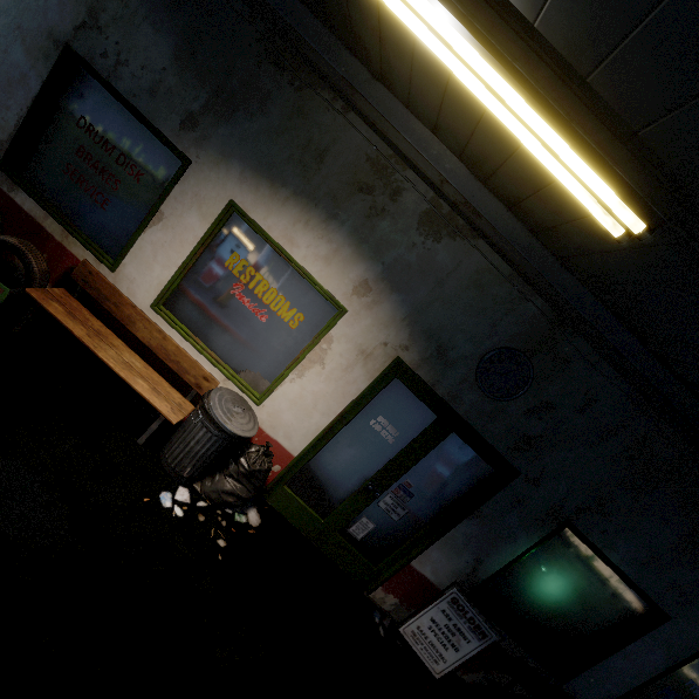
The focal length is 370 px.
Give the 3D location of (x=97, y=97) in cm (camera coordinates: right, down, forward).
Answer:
(-272, -271, 407)

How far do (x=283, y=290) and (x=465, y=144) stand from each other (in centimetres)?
226

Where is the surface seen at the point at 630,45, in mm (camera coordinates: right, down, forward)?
(1034, -1118, 1427)

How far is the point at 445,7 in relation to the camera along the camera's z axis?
1.84 meters

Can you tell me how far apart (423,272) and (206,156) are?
261cm

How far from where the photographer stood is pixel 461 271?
12.9ft

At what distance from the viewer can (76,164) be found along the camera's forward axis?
13.9 feet

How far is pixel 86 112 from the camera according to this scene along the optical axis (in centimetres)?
411

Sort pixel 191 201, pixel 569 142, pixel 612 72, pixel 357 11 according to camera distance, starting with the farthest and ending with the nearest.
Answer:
1. pixel 191 201
2. pixel 357 11
3. pixel 569 142
4. pixel 612 72

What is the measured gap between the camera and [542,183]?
2.72 m

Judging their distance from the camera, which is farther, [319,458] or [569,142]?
[319,458]

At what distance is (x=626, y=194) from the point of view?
1.90m

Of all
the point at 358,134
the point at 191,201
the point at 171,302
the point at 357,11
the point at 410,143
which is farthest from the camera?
the point at 171,302

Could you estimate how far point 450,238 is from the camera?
12.8 feet

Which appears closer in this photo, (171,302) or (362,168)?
(362,168)

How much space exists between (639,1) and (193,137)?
3.91m

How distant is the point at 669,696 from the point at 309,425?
221 inches

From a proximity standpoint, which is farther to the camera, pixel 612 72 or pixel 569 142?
pixel 569 142

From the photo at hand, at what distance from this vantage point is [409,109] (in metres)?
3.52

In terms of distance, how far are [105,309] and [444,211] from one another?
4037mm

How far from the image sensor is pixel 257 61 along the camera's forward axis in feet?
12.4

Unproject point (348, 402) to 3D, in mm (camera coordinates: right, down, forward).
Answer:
(-15, 620, 4338)

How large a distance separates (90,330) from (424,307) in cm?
365
